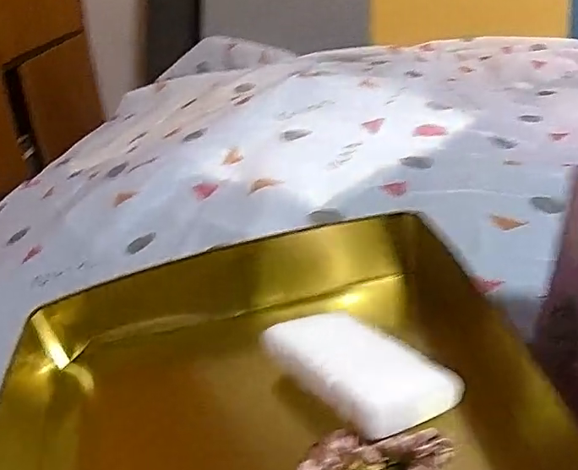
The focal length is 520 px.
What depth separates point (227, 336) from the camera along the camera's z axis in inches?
13.39

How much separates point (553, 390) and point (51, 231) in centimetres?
51.7

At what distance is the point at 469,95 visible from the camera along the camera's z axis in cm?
73.2

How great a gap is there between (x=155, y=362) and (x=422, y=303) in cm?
18.3

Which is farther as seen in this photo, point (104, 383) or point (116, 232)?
point (116, 232)

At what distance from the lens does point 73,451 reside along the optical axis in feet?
0.92

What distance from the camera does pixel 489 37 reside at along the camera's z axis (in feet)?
3.00

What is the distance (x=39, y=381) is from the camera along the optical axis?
0.31 meters

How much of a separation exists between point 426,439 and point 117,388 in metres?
0.20

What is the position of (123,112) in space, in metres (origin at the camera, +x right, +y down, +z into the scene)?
(-0.334, -0.250, 0.979)

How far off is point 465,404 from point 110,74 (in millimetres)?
1536

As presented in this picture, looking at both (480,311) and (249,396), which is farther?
(249,396)

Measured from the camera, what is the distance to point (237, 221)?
45.0 centimetres

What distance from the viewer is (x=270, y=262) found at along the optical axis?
34.5 cm

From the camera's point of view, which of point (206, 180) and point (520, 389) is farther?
point (206, 180)

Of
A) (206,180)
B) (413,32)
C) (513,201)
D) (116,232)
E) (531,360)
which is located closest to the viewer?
(531,360)

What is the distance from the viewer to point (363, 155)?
0.54 meters

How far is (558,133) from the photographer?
60.2cm

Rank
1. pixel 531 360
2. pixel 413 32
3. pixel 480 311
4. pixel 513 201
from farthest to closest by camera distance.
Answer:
pixel 413 32 → pixel 513 201 → pixel 480 311 → pixel 531 360

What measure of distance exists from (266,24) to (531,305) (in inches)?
35.79

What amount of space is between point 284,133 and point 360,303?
0.30m

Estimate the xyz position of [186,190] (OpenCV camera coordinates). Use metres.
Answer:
(-0.109, -0.049, 0.541)

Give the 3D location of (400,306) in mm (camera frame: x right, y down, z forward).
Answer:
(74, 47, 335)
